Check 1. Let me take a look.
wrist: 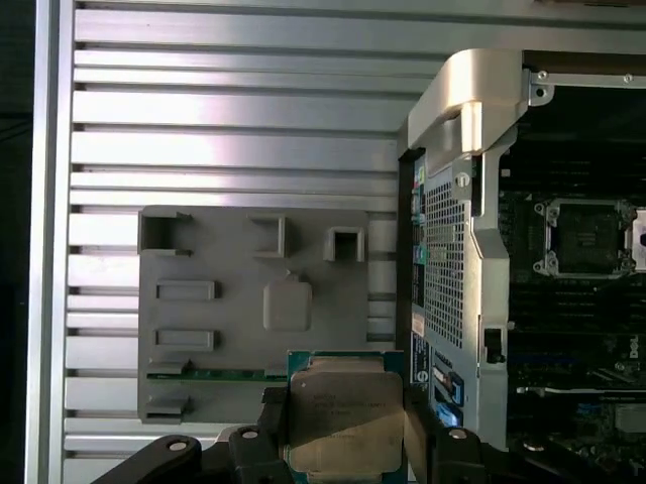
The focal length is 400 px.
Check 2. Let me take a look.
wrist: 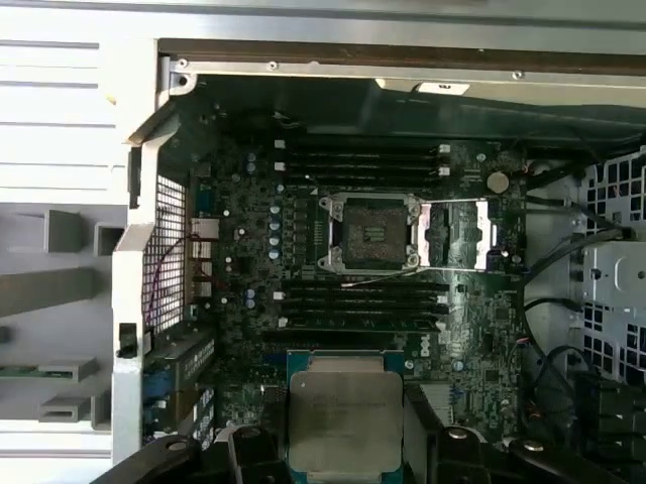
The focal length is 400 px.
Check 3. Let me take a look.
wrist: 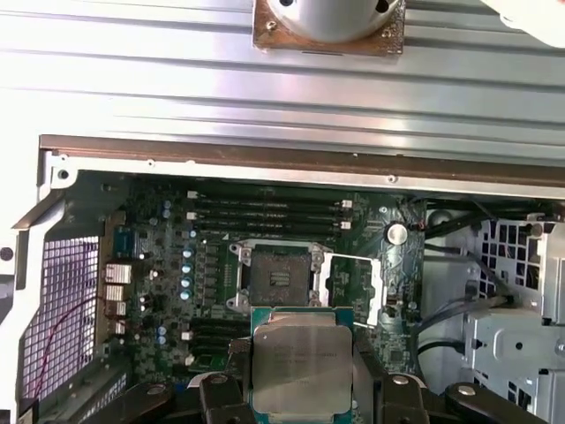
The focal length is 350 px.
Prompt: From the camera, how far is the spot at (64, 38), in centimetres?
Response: 36.7

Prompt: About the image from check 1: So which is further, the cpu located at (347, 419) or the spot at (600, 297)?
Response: spot at (600, 297)

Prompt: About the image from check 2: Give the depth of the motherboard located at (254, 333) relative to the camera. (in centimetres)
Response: 37.0

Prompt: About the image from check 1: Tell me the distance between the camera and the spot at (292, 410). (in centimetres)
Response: 15.0

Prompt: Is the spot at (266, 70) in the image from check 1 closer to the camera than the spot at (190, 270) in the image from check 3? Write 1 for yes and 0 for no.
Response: 0

